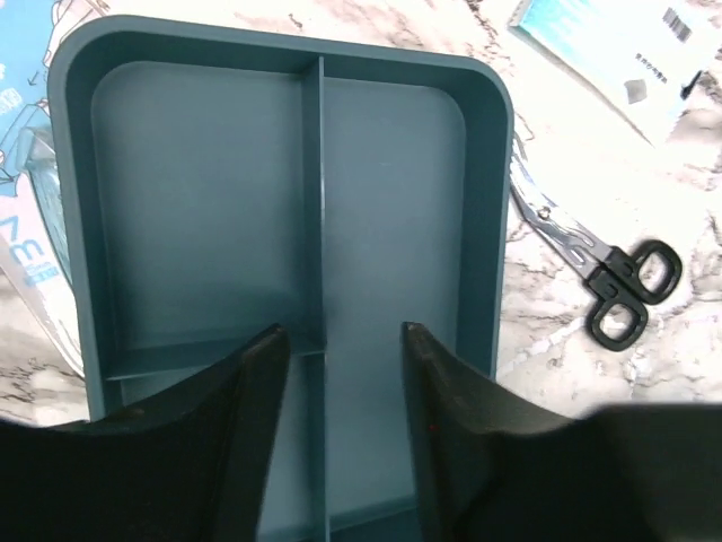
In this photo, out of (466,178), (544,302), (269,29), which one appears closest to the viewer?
(269,29)

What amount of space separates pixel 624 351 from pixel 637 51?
0.152 meters

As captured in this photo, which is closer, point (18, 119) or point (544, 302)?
point (18, 119)

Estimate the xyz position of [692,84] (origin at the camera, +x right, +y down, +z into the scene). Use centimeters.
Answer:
(16.1, -9.5, 21.5)

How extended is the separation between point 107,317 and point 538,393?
8.08 inches

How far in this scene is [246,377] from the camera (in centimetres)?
9.7

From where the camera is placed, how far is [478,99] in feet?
0.590

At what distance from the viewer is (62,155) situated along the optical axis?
0.404 ft

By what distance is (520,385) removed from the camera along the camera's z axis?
0.759ft

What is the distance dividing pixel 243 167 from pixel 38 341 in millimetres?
108

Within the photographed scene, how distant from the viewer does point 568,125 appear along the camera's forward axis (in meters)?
0.207

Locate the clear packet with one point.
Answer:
[25,226]

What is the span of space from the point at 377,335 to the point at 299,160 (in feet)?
0.272

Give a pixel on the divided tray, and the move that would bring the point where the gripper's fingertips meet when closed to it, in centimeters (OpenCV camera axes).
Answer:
(395, 226), offset (2.0, -4.0, 4.3)

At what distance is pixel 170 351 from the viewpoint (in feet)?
0.539

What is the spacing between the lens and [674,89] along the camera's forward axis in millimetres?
213

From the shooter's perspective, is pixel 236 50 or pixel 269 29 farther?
pixel 269 29

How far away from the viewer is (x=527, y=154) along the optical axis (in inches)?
8.11

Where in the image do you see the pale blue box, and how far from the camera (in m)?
(615,51), 0.202 m

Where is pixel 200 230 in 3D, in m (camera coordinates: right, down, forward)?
(-0.062, -0.017, 0.165)
